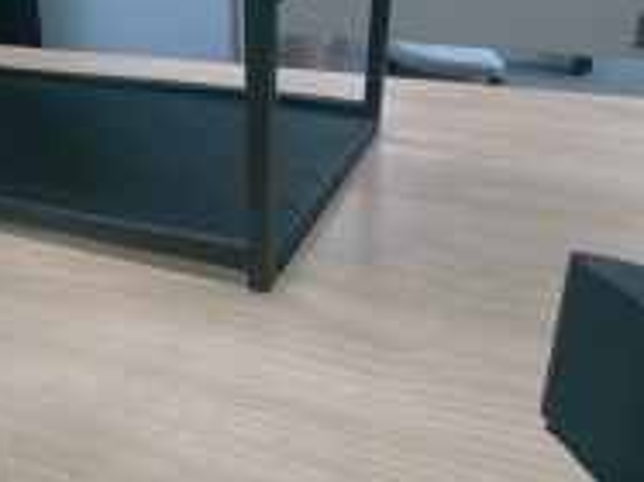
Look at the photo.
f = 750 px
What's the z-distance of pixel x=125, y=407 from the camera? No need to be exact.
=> 0.30 m.
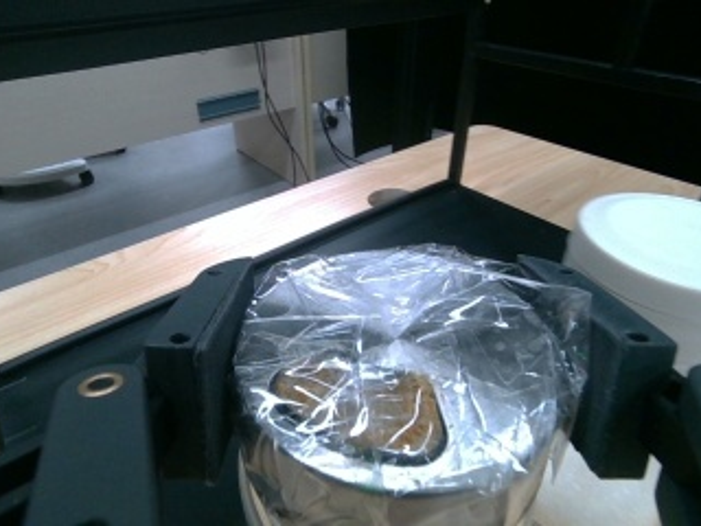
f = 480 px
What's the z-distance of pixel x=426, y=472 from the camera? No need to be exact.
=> 0.06 m.
